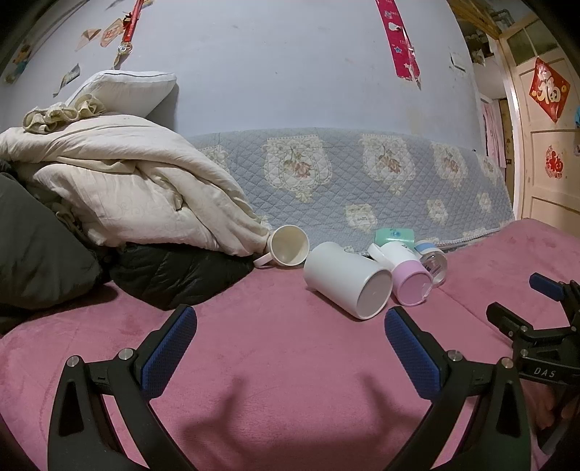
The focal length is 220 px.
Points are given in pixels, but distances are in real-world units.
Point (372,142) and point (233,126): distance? 45.1 centimeters
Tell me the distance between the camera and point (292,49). 58.8 centimeters
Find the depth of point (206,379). 16.7 centimeters
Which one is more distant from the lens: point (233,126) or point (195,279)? Point (233,126)
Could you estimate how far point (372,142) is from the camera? 61.5 centimeters
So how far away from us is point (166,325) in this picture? 8.8 centimeters
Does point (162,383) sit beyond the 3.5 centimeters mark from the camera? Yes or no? Yes
